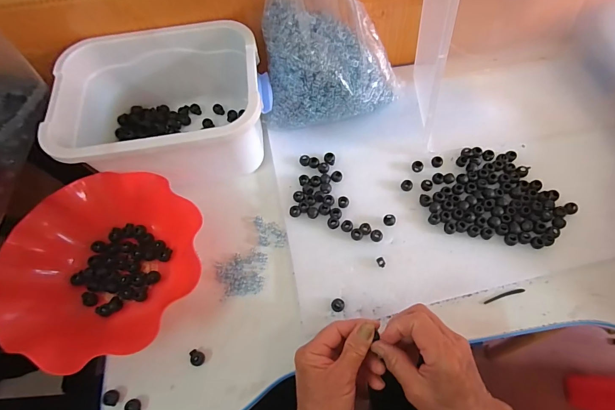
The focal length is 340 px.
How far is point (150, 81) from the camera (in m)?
0.399
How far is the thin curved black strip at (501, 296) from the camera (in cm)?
41.1
